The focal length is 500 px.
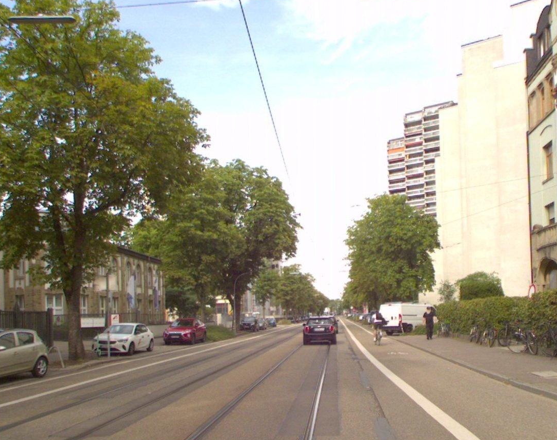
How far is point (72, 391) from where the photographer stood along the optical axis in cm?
1112

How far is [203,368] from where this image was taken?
14776mm

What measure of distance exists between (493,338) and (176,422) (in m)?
15.5

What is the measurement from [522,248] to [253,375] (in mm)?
29721

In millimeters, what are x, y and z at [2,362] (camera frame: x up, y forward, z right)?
(-3703, 12967, -7197)

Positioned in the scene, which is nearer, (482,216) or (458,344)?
(458,344)

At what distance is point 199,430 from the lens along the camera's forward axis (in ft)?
21.2

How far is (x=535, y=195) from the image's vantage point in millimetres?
30136

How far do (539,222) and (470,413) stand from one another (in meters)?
25.9

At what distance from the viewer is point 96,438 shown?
6.27 metres

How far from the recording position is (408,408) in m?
7.44

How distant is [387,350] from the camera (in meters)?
20.1

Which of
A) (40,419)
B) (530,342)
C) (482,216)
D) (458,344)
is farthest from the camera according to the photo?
(482,216)

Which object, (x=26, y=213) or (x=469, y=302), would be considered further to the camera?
(x=469, y=302)

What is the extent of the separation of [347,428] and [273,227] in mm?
37081

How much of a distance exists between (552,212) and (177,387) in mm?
25383

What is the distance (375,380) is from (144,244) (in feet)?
193

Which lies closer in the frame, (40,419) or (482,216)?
(40,419)

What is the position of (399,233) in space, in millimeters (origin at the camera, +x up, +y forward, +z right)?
(-1256, 43243, 10616)

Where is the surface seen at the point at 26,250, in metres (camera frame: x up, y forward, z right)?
(-1.35, 21.48, -10.45)

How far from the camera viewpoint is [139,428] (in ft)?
22.0

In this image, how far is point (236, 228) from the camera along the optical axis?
44845 millimetres

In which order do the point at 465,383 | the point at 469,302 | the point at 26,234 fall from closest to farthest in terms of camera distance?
the point at 465,383 → the point at 26,234 → the point at 469,302
